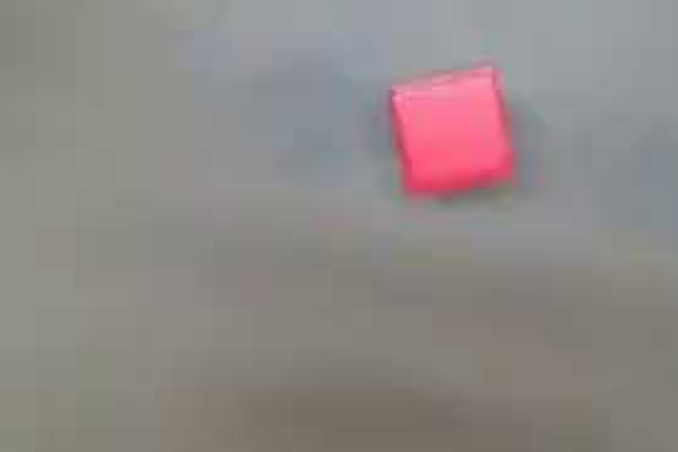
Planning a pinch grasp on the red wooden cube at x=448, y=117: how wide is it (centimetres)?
5.1
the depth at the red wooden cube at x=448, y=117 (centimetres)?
42.7
